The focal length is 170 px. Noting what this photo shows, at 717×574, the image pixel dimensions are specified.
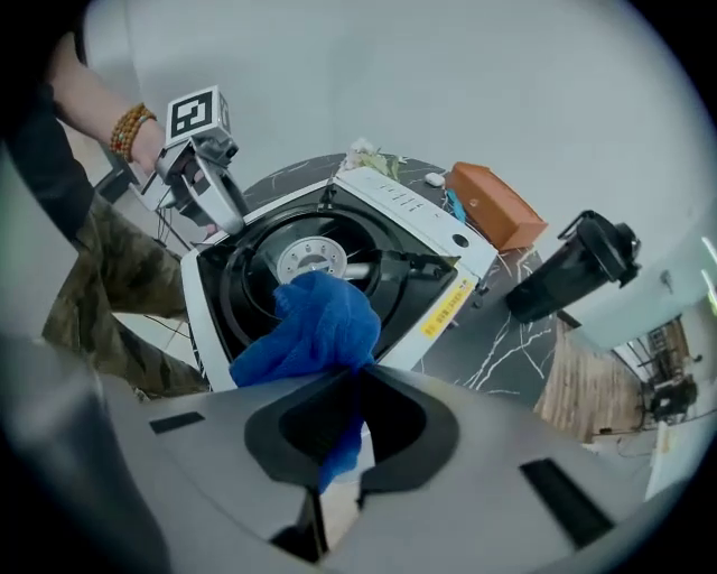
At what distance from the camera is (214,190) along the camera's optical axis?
5.42 inches

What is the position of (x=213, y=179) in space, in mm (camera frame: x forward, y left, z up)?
(136, 162, 115)

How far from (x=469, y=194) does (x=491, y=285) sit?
233 mm

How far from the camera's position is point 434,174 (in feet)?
1.34

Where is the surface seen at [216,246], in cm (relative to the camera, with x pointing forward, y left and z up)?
(15.8, 16.2, 4.3)

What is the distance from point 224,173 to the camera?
0.567ft

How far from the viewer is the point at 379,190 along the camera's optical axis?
23.0 centimetres

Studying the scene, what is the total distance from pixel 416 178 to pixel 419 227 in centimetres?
34.2

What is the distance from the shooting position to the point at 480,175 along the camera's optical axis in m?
0.33

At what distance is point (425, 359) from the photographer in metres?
0.19

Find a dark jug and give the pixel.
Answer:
(570,269)

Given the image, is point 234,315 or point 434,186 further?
point 434,186

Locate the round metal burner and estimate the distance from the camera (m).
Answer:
(309,260), 0.173 m

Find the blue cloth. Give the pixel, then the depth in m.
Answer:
(318, 325), 0.101 m

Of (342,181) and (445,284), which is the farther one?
(342,181)

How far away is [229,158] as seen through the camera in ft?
0.56

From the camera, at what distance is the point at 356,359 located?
10.1cm

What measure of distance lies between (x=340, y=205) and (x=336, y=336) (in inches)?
6.66

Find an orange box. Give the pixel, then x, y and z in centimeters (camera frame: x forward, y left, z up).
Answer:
(494,207), at (28.3, -28.6, 15.9)

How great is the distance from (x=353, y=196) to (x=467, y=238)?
161 millimetres

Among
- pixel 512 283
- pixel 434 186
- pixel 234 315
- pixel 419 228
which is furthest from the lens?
pixel 434 186
